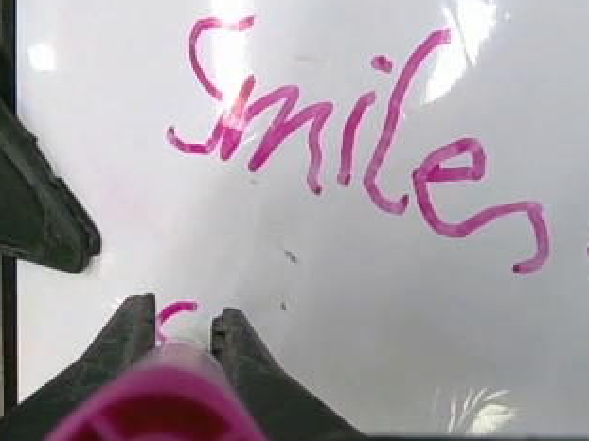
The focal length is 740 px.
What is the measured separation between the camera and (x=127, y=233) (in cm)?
19.5

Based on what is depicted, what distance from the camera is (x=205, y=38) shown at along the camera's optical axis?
0.170 m

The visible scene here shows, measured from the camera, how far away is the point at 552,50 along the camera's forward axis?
0.144 m

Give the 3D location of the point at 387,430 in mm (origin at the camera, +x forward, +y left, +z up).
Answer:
(182, -22, -51)

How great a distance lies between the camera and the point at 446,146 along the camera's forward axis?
0.513 feet

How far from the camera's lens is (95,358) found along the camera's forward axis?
10.8 centimetres

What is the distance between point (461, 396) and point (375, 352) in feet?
0.069

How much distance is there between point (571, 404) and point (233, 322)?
7.7cm

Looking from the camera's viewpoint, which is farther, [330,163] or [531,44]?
[330,163]

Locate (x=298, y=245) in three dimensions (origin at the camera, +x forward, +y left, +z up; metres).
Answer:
(0.176, 0.000, -0.006)

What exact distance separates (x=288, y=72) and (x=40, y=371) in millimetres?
128

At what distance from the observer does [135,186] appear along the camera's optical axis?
19.0 cm

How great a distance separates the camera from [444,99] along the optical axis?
0.504ft

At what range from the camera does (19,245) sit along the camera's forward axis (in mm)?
202

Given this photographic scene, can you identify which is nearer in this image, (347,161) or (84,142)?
(347,161)

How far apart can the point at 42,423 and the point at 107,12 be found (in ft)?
0.398

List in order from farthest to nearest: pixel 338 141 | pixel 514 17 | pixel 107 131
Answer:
pixel 107 131, pixel 338 141, pixel 514 17

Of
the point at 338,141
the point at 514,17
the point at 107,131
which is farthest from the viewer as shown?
the point at 107,131

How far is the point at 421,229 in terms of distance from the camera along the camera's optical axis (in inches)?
6.45

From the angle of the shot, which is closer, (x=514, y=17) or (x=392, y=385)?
(x=514, y=17)

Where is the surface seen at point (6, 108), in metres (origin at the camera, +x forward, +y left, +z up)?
(0.196, 0.079, 0.031)
